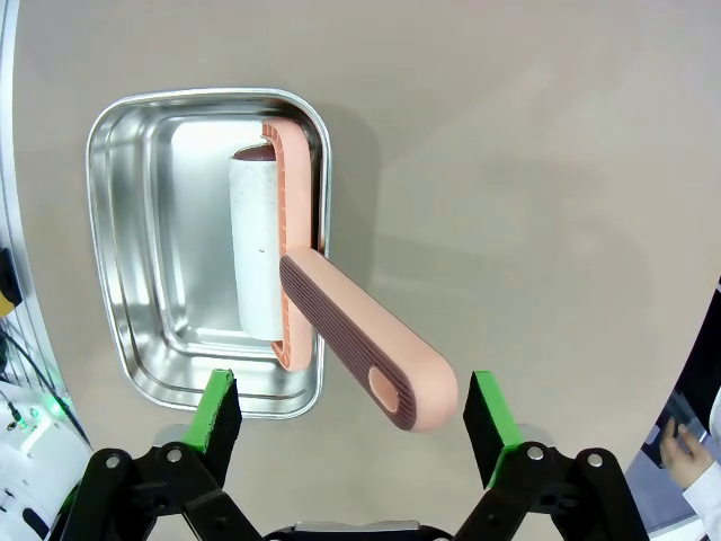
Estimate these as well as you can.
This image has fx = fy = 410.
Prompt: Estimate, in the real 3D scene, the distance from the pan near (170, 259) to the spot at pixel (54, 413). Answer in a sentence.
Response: Measured in 3D, the distance from the pan near (170, 259) to the spot at pixel (54, 413) is 480 mm.

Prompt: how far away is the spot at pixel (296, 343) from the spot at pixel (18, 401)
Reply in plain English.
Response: Straight-line distance, the spot at pixel (18, 401) to the spot at pixel (296, 343): 601 mm.

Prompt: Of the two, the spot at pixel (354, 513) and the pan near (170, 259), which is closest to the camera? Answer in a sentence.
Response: Looking at the spot at pixel (354, 513) and the pan near (170, 259), what sits nearer the lens is the pan near (170, 259).

